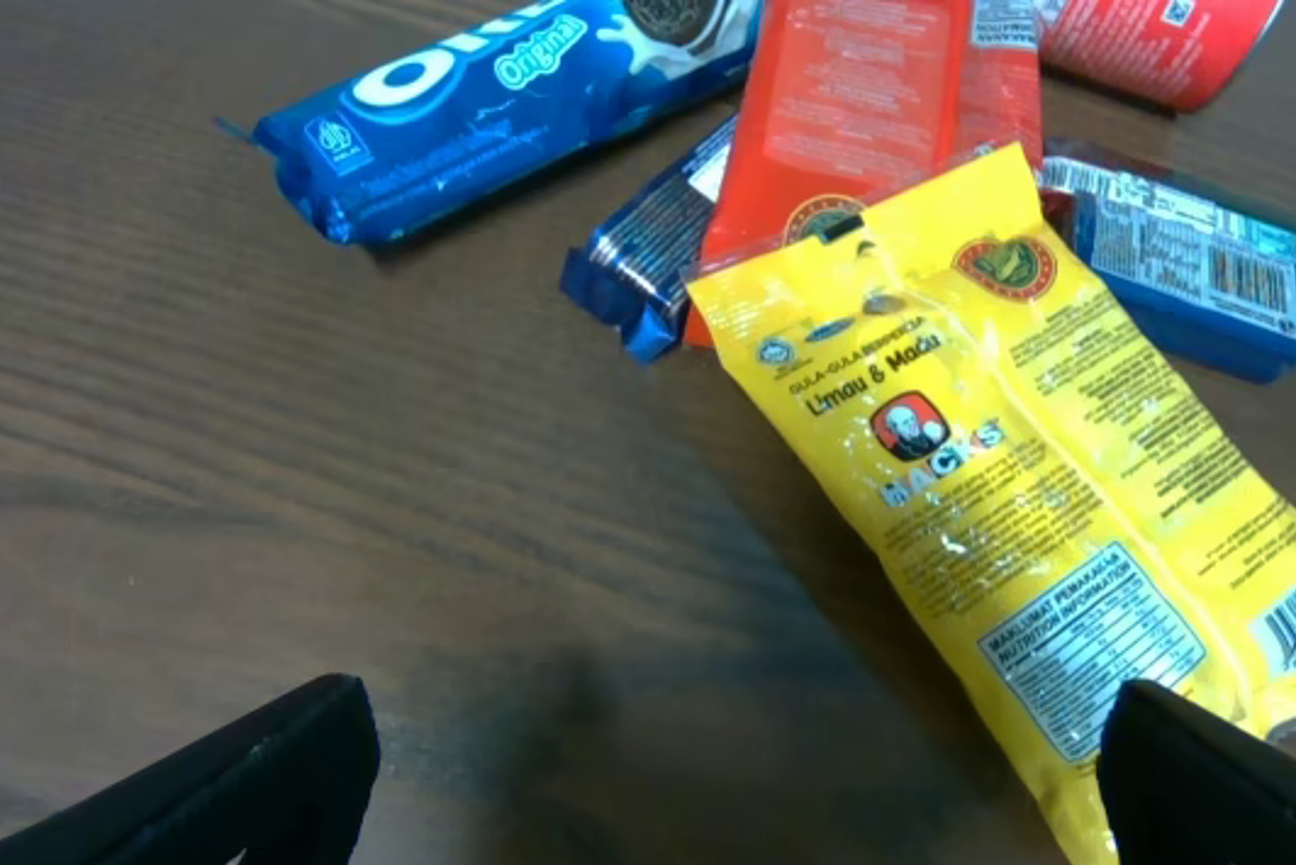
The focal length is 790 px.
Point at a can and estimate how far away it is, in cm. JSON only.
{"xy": [1160, 49], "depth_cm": 27.6}
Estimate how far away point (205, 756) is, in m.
0.071
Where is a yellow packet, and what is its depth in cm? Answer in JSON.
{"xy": [1102, 559], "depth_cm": 17.7}
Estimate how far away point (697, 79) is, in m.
0.253
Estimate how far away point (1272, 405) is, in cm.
24.7
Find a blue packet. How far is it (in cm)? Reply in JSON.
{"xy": [637, 257], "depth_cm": 21.6}
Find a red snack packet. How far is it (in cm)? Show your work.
Position in the image: (890, 81)
Opposite edges: (739, 130), (1038, 130)
Size in pixels = 1038 - 739 = 299 px
Actual size ≈ 8.9 cm
Distance = focal length × actual size / size in pixels = 790 × 8.9 / 299 = 23.5 cm
